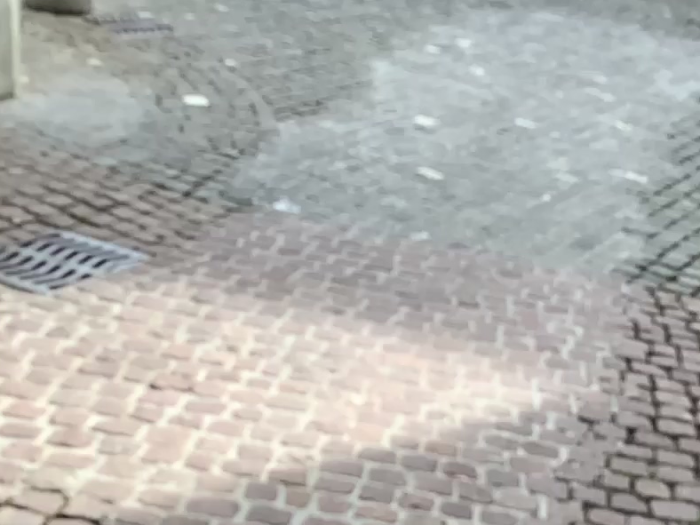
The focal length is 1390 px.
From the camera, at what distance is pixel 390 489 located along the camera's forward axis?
3171mm

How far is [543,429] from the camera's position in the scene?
143 inches

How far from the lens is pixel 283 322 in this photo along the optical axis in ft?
13.6

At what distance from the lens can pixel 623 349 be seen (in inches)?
171

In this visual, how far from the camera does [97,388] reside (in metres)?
3.49
